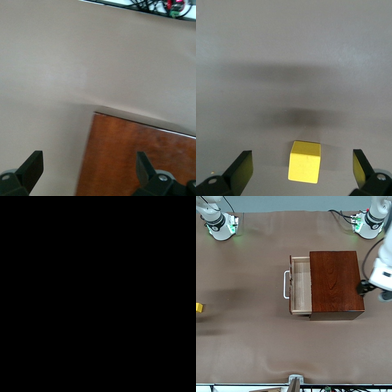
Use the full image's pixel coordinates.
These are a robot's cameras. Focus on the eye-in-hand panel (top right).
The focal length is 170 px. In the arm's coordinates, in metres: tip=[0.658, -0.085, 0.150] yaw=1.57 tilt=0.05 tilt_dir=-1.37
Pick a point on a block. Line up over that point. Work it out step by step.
Block: at (304, 162)
Going straight down, the gripper lands at: (311, 112)
Gap right in the picture ≈ -0.009 m
Gap up in the picture ≈ -0.070 m
Picture right, in the arm's axes = (cos(yaw), sin(yaw)) = (cos(1.57), sin(1.57)) = (0.001, 1.000)
Picture up, in the arm's axes = (-sin(yaw), cos(yaw)) = (-1.000, 0.001)
Move = gap right × picture right + gap up × picture up = -0.009 × (0.001, 1.000) + (-0.070) × (-1.000, 0.001) = (0.070, -0.009) m
New position = tip + move = (0.658, -0.085) + (0.070, -0.009) = (0.728, -0.094) m
Distance to move = √(0.070² + (-0.009)²) = 0.071 m
Lined up to begin with (within 0.02 m)? 0.071 ≥ 0.02, so no
